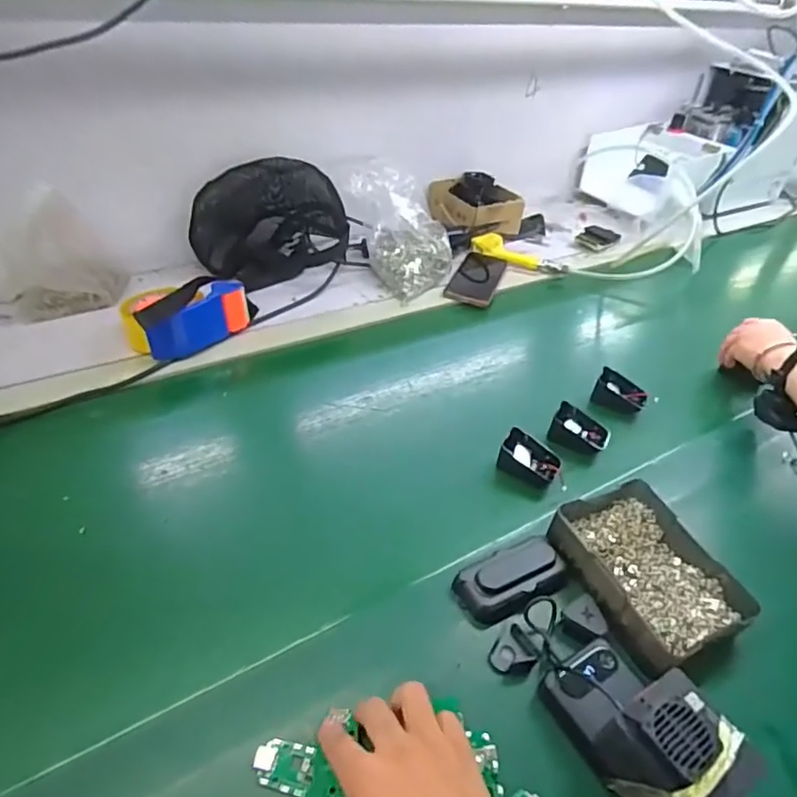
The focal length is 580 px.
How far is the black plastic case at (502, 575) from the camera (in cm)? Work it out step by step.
Edges: (460, 605), (559, 556)
Real span parallel to the image plane: about 10.0 cm
Apparent span = sqrt((559 - 460)^2 + (605 - 556)^2) = 110 px
Distance = focal length * real span / apparent span = 580 * 10.0 / 110 = 52.7 cm
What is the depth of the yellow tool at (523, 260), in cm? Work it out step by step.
Edges: (472, 238), (567, 272)
Real span parallel to the image plane: about 18.5 cm
Apparent span = sqrt((567 - 472)^2 + (272 - 238)^2) = 101 px
Distance = focal length * real span / apparent span = 580 * 18.5 / 101 = 106.2 cm
